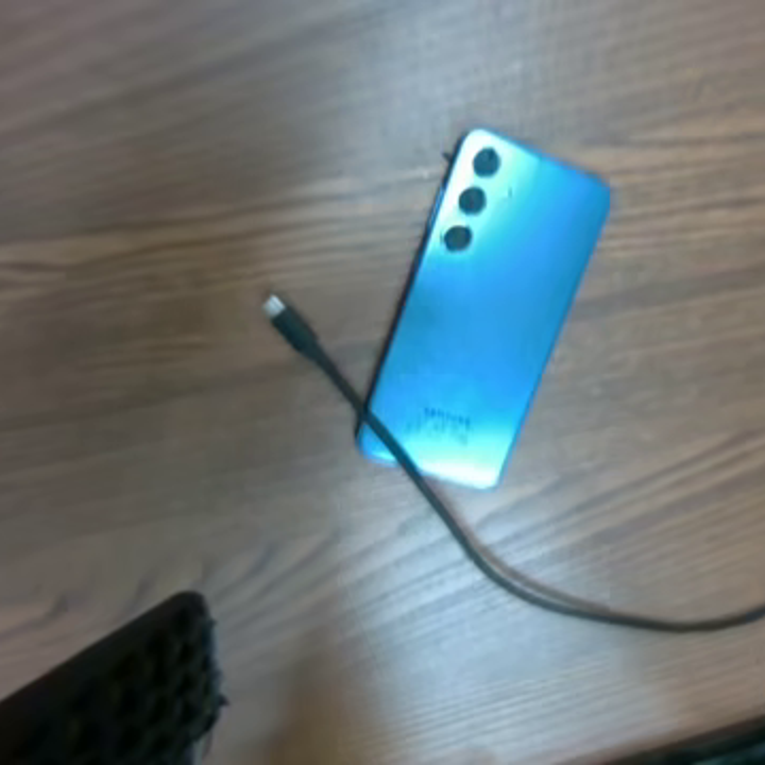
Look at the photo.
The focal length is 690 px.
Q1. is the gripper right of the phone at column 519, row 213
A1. No.

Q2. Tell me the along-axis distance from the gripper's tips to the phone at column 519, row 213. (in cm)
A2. I'd say 23.8 centimetres.

